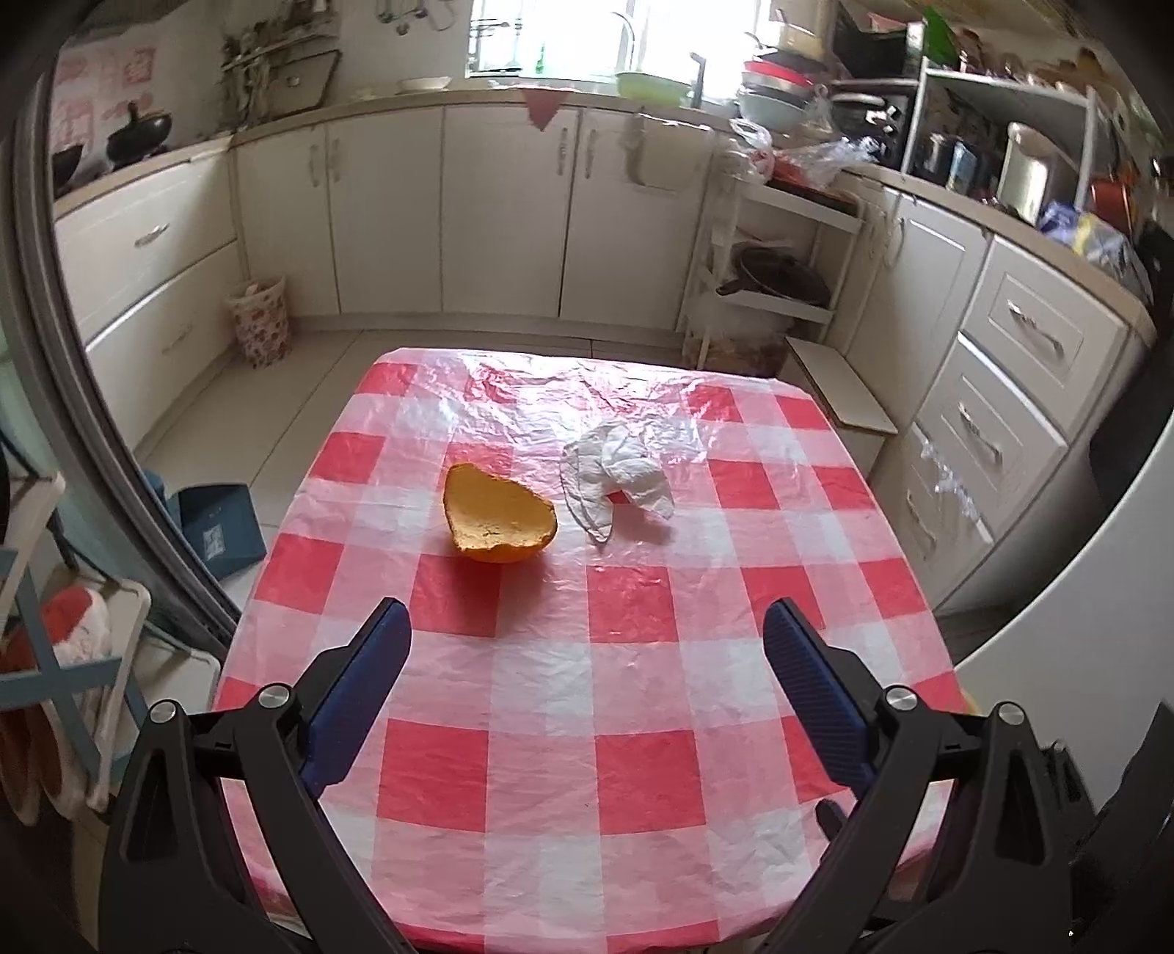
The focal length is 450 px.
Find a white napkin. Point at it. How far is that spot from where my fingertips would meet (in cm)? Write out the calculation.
Where the fingertips would meet: pixel (583, 595), depth ≈ 13.1 cm
White napkin: pixel (609, 459), depth ≈ 34.0 cm
Forward = object depth - fingertip depth = 34.0 - 13.1 = 20.9 cm
Right of the fingertips ≈ 1.9 cm
Down from the fingertips ≈ -4.9 cm
Total distance = √(forward² + right² + down²) = √(20.9² + 1.9² + (-4.9)²) = 21.6 cm
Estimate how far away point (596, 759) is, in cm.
19.9
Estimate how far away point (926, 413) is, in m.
0.720
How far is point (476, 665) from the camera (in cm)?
23.1
